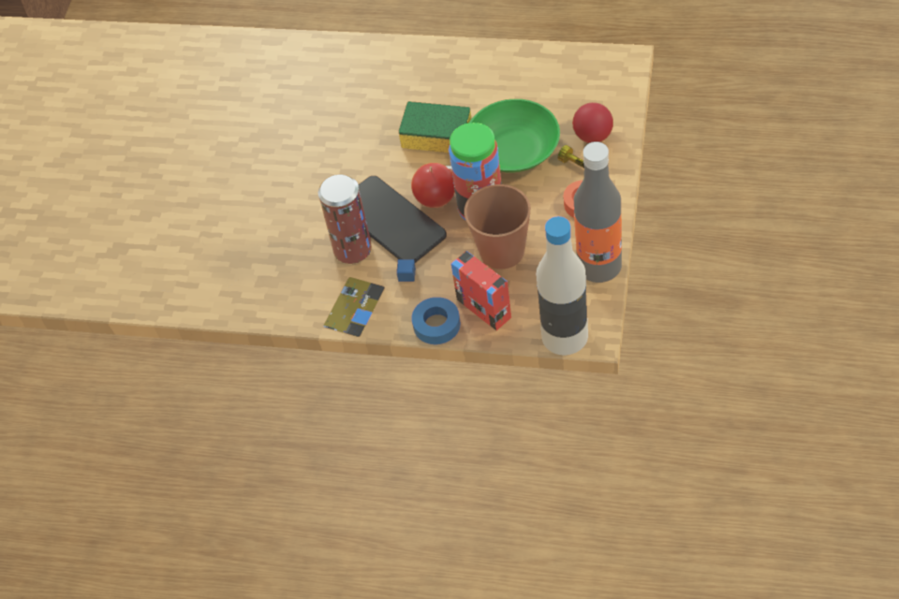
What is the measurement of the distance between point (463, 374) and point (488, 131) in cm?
112.4

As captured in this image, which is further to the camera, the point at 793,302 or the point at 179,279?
the point at 793,302

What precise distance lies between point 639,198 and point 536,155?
1.154 meters

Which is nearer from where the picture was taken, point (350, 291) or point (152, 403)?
point (350, 291)

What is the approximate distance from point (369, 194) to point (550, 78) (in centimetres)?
33.0

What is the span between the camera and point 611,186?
1954 mm

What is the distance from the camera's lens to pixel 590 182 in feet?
6.355

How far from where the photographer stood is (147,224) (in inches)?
87.14

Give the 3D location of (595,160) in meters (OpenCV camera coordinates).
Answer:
(0.176, -0.168, 1.902)

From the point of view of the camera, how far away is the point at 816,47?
3531mm

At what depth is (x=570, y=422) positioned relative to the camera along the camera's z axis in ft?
9.951

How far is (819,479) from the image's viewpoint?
9.554 feet

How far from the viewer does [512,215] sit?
6.918ft

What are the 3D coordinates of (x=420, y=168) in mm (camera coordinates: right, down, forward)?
(-39, -179, 2154)

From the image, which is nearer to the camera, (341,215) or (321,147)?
(341,215)

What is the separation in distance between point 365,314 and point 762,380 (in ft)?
3.956

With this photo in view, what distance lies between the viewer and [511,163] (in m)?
2.208
